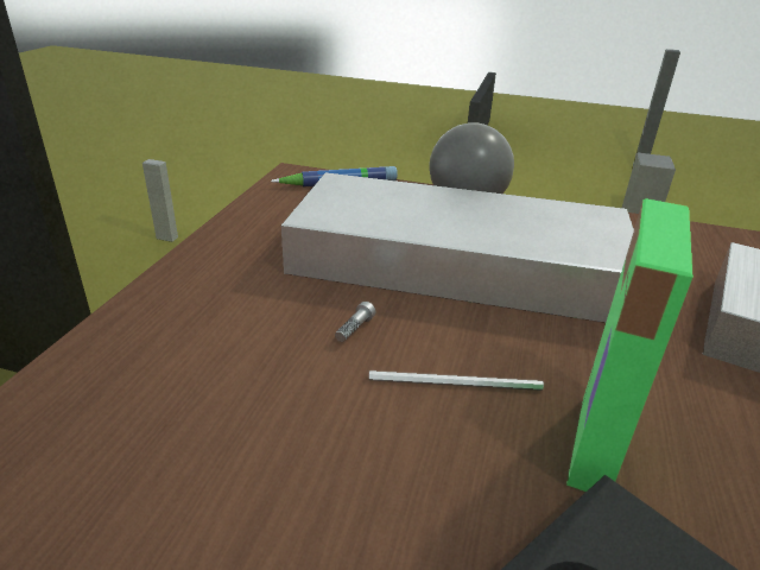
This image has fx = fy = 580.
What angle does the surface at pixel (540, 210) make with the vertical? around 90°
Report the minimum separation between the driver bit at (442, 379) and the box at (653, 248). around 1.6 cm
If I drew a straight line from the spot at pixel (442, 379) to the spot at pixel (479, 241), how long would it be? around 8.2 cm
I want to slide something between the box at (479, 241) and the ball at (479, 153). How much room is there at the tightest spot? around 1.8 cm
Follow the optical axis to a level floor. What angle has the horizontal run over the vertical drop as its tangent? around 58°
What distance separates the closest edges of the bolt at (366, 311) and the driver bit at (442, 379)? around 2.3 cm
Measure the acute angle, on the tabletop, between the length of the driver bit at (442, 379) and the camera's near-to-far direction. around 89°
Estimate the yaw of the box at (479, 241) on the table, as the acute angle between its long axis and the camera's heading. around 79°
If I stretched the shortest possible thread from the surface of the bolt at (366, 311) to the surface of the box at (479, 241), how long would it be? around 2.5 cm
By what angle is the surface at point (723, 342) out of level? around 90°
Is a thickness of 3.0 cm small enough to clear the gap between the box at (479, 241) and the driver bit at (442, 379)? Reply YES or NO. YES
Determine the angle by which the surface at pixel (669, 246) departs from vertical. around 90°
